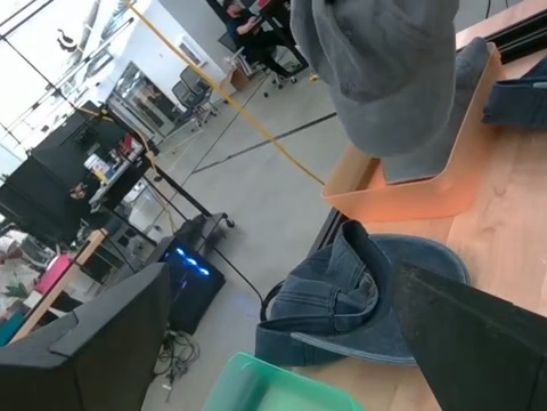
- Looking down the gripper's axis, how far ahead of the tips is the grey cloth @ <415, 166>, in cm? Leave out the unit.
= 34.2
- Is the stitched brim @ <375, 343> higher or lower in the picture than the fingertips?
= Lower
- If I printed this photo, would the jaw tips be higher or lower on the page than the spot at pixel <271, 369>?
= Higher
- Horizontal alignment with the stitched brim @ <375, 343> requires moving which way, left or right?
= right
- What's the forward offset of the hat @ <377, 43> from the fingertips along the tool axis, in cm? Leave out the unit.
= 28.1
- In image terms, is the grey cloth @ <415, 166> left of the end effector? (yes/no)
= No
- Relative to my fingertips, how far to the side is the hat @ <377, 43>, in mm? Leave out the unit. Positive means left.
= -118
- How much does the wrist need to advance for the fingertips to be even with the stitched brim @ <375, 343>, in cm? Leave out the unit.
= 18.4
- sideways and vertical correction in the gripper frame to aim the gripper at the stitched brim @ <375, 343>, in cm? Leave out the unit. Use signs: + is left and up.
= [-11.6, -17.9]
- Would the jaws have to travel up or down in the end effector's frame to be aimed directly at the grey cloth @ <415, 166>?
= down
